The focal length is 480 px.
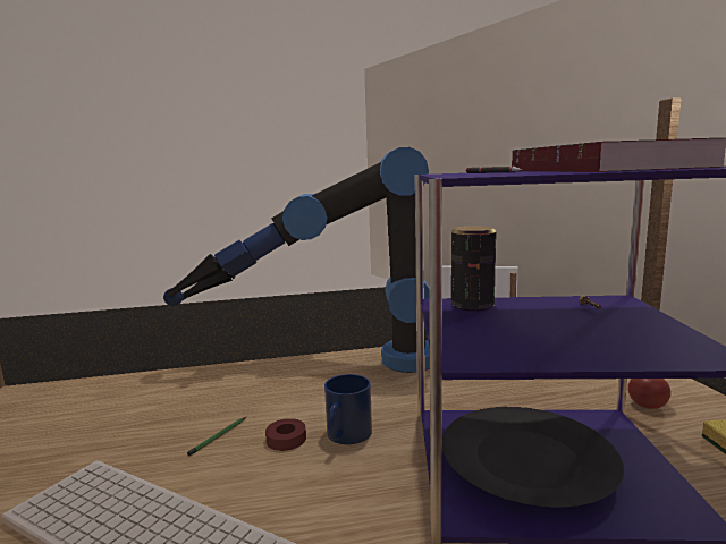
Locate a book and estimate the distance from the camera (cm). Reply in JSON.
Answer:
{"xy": [623, 155], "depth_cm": 49.8}

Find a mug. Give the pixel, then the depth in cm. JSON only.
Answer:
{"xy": [348, 408], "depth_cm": 74.5}

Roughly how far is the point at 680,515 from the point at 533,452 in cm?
18.4

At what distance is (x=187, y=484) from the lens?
2.214 feet

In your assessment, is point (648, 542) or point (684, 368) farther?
point (648, 542)

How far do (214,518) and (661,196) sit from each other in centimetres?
197.6

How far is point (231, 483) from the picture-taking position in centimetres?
67.4

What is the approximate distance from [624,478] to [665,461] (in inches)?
3.27

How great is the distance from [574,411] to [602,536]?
29.3 centimetres

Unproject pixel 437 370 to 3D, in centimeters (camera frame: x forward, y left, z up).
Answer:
(50.2, -7.8, -10.3)

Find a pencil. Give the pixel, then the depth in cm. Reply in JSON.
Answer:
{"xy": [216, 436], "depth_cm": 78.4}

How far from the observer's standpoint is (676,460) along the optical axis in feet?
2.259

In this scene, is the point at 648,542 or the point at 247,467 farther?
the point at 247,467

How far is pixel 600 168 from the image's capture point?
498 millimetres

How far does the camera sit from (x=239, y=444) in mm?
769

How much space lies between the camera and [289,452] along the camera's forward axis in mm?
742

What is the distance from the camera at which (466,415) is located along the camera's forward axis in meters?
0.783

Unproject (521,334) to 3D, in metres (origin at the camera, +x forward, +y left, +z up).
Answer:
(0.613, -0.204, -0.081)

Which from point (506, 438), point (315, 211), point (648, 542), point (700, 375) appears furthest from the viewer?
point (315, 211)

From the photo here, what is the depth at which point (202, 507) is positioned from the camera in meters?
0.607

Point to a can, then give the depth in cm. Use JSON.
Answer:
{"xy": [473, 268], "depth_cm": 70.1}
